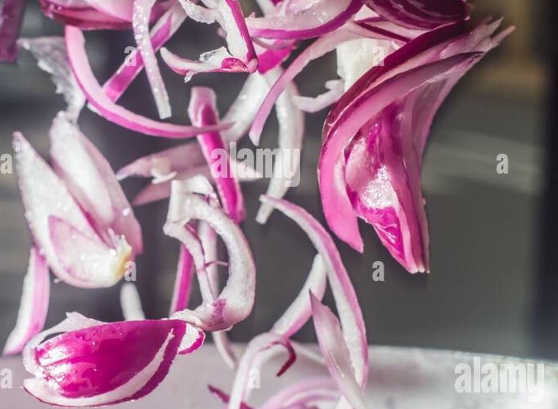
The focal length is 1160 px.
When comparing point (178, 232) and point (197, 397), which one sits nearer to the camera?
point (178, 232)

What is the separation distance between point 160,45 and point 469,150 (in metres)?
2.81

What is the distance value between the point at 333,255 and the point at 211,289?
0.24 feet

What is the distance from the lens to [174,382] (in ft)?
2.43

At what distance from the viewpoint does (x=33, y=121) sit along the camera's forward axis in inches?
111

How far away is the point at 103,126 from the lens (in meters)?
1.71

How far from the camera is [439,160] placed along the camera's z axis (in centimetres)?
352

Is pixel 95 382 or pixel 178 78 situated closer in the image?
pixel 95 382

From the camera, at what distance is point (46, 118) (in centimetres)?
251

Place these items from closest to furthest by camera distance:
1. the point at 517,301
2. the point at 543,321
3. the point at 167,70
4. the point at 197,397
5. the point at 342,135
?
1. the point at 342,135
2. the point at 197,397
3. the point at 167,70
4. the point at 543,321
5. the point at 517,301

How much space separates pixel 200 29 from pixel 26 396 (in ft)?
3.51

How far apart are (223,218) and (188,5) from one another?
0.37 feet

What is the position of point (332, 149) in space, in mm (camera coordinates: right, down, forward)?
(25, -26, 552)

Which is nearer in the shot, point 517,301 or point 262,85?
point 262,85

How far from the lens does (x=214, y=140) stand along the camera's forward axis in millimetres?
629

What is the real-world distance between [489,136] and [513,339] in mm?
533

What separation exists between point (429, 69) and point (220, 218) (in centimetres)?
13

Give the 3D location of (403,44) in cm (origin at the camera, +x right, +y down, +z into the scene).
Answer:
(6, -8, 57)

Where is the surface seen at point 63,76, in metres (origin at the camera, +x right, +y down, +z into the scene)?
(-0.12, -0.07, 0.63)

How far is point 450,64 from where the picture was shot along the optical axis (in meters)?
0.55

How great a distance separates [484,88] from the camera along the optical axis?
2.86 meters

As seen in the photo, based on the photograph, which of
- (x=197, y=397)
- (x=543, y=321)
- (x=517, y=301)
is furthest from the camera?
(x=517, y=301)

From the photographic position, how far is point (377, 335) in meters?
2.62
